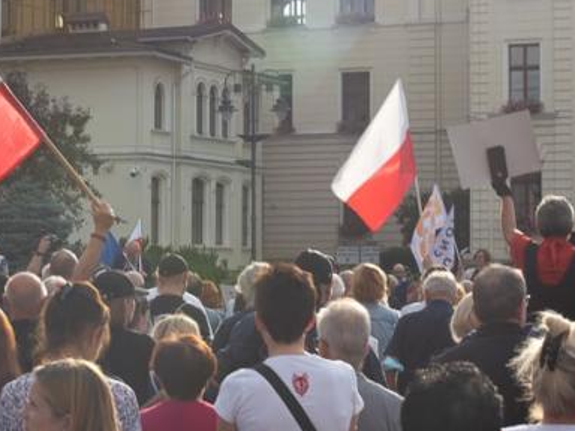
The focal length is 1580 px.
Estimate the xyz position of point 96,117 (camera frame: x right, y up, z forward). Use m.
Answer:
(-6.14, 3.15, 50.46)

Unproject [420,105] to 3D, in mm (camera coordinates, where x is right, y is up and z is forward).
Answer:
(4705, 3917, 56389)

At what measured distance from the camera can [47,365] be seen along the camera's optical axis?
4933mm

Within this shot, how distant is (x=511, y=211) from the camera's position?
10.4m

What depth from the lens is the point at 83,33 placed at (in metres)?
51.8

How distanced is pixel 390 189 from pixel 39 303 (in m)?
9.21

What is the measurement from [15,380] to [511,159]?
298 inches

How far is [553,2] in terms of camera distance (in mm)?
49611

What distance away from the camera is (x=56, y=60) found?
50789 mm

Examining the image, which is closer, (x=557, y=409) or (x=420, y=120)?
(x=557, y=409)

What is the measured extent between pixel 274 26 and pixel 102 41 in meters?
9.24

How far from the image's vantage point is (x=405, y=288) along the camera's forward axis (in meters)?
21.1

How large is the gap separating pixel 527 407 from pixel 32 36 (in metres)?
47.5

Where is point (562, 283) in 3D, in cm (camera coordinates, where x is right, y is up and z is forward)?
(157, -39, 918)

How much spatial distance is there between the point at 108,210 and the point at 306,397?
9.33ft

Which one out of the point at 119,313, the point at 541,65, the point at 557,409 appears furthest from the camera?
the point at 541,65

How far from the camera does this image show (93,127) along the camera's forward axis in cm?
5050

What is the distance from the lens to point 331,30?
57241mm

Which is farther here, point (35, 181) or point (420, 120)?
point (420, 120)

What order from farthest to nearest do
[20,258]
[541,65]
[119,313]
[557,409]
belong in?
[541,65]
[20,258]
[119,313]
[557,409]

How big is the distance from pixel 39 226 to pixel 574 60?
18595mm

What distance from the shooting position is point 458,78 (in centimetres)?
5578

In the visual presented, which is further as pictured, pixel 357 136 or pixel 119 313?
pixel 357 136
